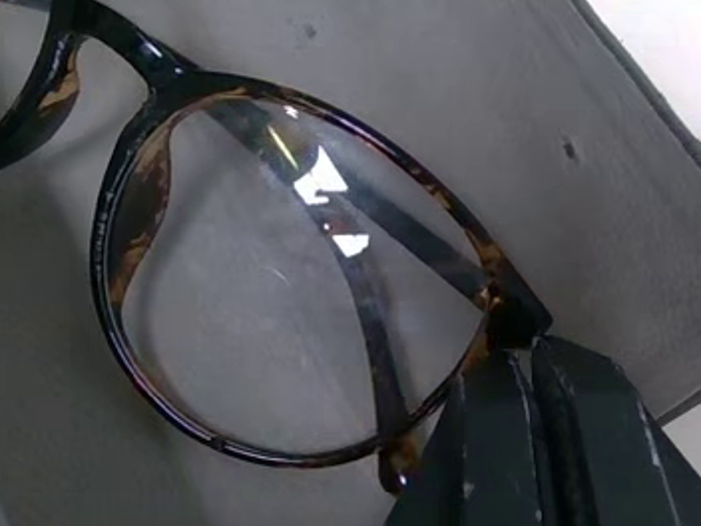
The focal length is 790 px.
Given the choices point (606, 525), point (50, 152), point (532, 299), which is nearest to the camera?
point (606, 525)

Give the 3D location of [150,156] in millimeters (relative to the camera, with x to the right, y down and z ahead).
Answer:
(-29, -15, 121)

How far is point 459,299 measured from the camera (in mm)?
123

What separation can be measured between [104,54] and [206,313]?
0.054m

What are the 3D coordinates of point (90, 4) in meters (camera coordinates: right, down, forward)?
(-0.043, -0.043, 0.142)

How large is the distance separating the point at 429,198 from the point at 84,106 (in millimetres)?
68

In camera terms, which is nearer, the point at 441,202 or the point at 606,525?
the point at 606,525

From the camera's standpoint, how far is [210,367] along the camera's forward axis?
12.8cm

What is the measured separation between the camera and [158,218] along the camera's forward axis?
0.433 feet

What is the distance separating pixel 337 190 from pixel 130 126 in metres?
0.033

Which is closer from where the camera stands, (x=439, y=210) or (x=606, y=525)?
(x=606, y=525)

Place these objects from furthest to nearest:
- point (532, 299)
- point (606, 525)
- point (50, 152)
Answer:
point (50, 152) → point (532, 299) → point (606, 525)

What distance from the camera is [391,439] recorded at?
125mm

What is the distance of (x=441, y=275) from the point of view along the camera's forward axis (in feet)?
0.405

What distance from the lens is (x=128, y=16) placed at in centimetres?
15.5

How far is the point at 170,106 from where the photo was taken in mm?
122

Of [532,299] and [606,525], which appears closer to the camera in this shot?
[606,525]

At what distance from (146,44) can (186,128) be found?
1.5 cm

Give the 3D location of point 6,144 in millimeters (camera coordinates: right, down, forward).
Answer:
(-59, -20, 145)

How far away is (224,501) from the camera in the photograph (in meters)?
0.119

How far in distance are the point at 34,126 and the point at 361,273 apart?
0.064m

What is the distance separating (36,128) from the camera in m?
0.146
